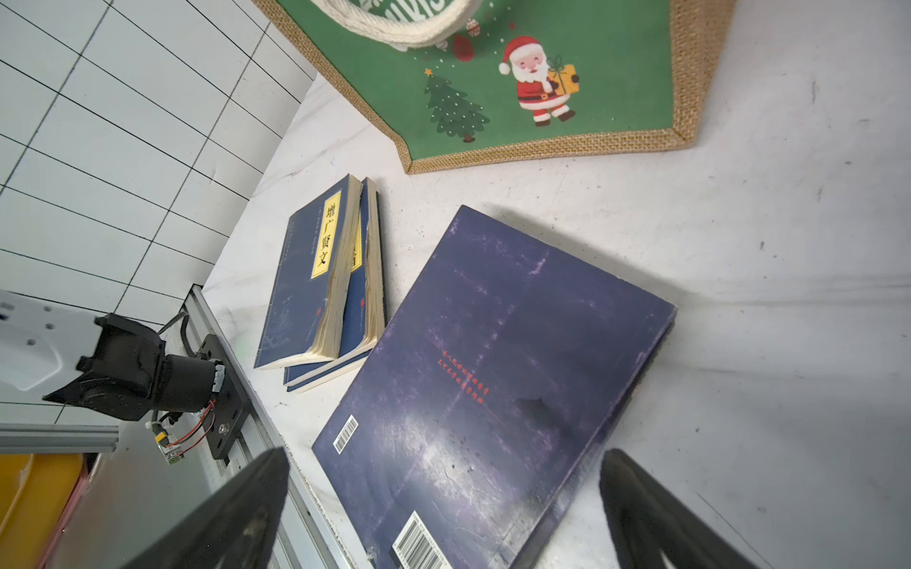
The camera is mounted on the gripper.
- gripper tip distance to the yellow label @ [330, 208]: 31 centimetres
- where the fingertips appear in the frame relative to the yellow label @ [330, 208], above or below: below
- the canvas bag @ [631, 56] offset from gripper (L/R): right 10 centimetres
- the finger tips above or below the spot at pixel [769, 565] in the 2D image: above
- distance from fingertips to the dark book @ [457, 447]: 10 centimetres
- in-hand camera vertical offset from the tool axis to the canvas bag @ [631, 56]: up 11 centimetres
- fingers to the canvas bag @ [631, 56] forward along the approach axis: 14 centimetres
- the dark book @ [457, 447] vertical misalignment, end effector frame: down 7 centimetres
